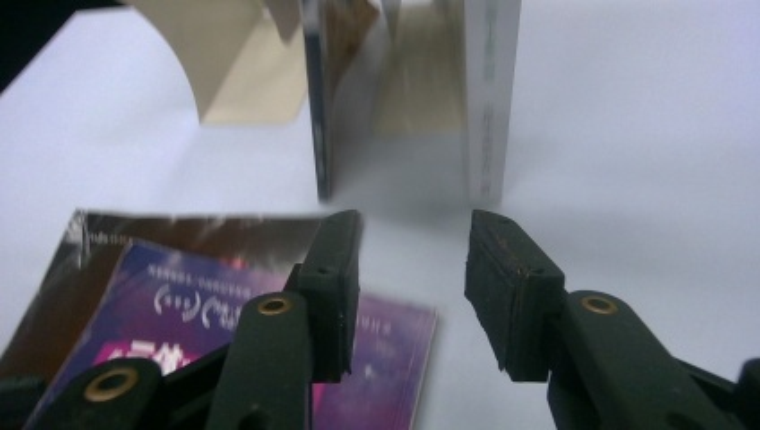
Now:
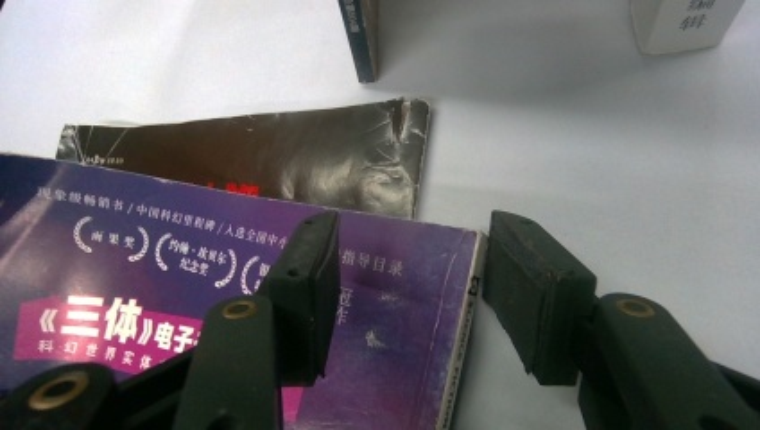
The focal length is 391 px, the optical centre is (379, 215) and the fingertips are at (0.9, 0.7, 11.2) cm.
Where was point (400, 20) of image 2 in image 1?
[348, 162]
